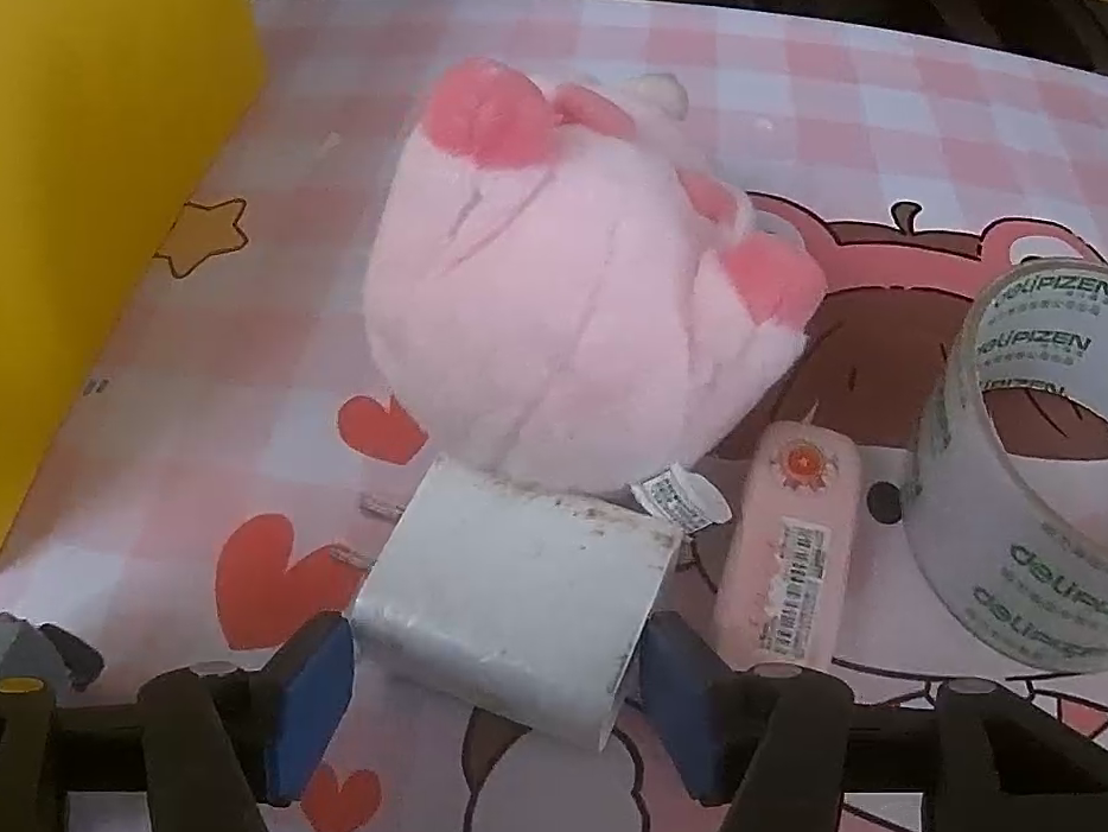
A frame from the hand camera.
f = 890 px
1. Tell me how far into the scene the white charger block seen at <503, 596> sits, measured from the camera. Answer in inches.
It's about 5.5 inches away.
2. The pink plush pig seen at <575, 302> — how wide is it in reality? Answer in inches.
About 2.9 inches, judging by the image.
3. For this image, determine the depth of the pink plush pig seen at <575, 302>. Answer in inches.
Maybe 5.8 inches.
